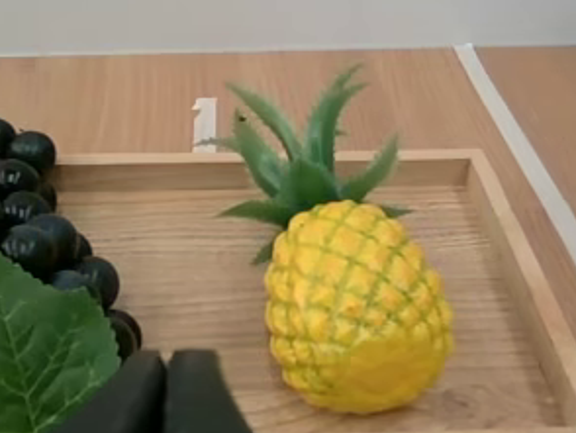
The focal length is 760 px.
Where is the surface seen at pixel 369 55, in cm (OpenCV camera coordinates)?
(5.1, -10.1, 47.4)

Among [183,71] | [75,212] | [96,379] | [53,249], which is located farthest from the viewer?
[183,71]

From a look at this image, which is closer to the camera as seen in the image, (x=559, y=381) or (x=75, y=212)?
(x=559, y=381)

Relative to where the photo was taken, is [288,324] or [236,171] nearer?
[288,324]

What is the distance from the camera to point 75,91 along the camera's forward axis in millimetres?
436

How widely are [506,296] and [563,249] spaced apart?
0.053 metres

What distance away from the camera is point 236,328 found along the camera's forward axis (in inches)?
11.13

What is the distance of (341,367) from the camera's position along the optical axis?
22.1 centimetres

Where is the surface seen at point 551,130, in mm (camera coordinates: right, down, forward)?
(141, -47, 411)

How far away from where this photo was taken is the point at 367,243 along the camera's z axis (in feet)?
0.766

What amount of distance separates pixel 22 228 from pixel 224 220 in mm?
102

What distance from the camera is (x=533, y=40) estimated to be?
19.23 inches

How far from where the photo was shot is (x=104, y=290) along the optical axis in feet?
0.857

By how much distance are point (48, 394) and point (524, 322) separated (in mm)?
170

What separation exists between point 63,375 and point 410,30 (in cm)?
33.6

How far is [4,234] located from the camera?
253 mm

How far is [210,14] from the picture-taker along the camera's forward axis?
1.517 ft

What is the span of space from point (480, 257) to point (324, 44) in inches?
8.41

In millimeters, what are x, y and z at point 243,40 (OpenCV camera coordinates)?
(-28, -112, 475)

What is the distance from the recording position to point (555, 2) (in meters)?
0.474

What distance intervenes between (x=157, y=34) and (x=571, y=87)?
251 mm

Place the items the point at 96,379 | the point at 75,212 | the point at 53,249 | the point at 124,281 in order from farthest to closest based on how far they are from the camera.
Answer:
the point at 75,212, the point at 124,281, the point at 53,249, the point at 96,379

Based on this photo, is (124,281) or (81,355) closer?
(81,355)
